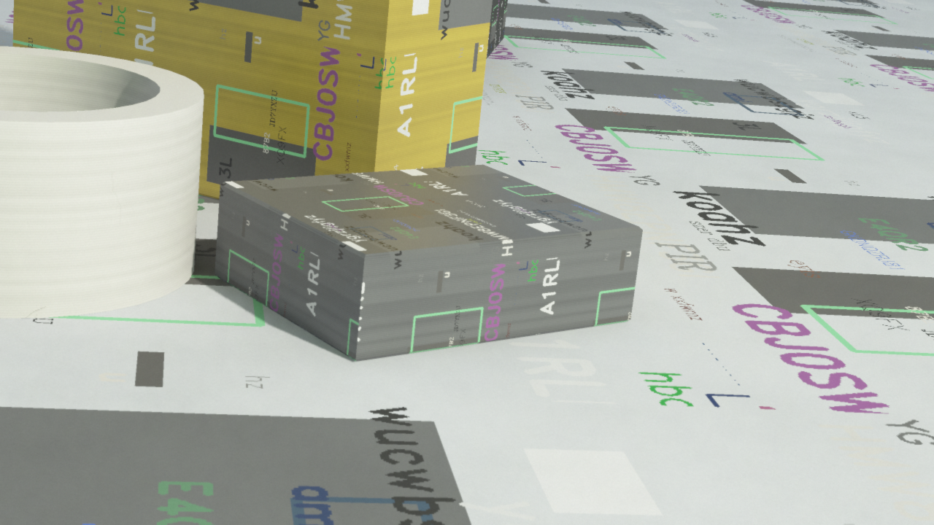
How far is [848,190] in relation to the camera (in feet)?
2.047

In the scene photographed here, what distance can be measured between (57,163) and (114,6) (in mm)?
149

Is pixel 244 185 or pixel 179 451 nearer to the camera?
pixel 179 451

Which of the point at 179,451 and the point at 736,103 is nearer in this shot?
the point at 179,451

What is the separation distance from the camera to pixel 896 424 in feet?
1.264

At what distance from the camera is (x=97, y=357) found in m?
0.374

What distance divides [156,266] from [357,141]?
0.304 feet

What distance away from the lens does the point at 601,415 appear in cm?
37.1

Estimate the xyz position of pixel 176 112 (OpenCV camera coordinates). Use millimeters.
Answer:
(-72, -37, 410)

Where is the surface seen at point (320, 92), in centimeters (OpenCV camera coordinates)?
(-4.3, -5.1, 49.0)

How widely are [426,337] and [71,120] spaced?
0.322 feet

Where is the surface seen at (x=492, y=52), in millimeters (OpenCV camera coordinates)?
(13, -109, 858)

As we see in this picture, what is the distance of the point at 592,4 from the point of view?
1097 mm

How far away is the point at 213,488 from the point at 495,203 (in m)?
0.150

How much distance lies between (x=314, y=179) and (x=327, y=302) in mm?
60

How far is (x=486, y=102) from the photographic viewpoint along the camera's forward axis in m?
0.722

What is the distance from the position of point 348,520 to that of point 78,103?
20.3cm

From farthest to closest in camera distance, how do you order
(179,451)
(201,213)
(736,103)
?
(736,103), (201,213), (179,451)

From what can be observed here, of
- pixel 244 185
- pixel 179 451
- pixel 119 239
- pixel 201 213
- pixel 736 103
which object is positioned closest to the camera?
pixel 179 451

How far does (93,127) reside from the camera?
38.9cm

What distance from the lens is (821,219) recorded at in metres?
0.575

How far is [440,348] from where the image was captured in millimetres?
403
